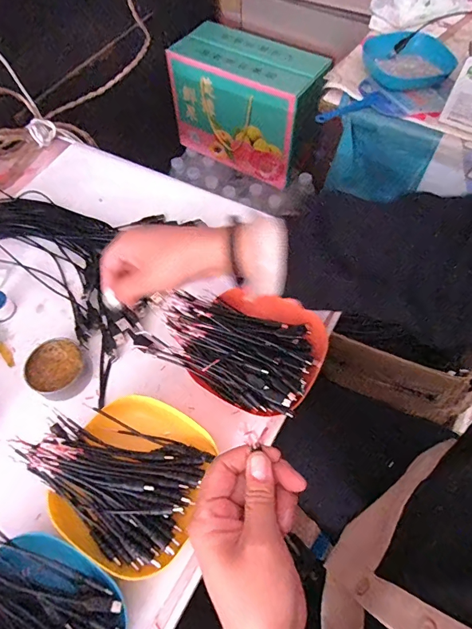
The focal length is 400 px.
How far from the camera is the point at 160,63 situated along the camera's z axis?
2.858 ft

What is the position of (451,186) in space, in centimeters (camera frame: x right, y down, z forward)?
(34.1, -20.3, 62.9)

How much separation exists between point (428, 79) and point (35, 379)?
0.722 m

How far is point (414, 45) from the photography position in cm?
68.6

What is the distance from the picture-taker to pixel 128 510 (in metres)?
0.349

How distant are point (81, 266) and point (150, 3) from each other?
0.598 meters

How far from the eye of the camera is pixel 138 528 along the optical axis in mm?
342

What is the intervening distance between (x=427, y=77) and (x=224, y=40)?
45.4cm

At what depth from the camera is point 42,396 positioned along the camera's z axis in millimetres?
429

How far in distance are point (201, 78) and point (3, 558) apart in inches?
34.62

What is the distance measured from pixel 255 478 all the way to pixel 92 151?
0.550 meters

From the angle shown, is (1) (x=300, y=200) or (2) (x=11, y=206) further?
(1) (x=300, y=200)

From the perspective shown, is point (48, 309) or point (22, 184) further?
point (22, 184)

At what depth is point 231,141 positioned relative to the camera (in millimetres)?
935

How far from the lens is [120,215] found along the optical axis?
0.569m

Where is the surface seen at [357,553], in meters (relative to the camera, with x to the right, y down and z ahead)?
(0.106, 0.208, 0.346)

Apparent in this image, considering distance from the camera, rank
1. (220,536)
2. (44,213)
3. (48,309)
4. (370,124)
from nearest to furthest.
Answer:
(220,536), (48,309), (44,213), (370,124)

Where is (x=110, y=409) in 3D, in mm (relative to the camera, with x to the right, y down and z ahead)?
(-125, 94, 394)

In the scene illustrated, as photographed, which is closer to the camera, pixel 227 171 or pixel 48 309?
pixel 48 309

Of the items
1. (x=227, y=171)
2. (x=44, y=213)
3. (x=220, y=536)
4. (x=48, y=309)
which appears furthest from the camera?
(x=227, y=171)

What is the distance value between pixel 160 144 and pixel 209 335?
2.520 feet

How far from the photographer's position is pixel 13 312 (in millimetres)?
489

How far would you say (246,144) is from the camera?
3.015 ft
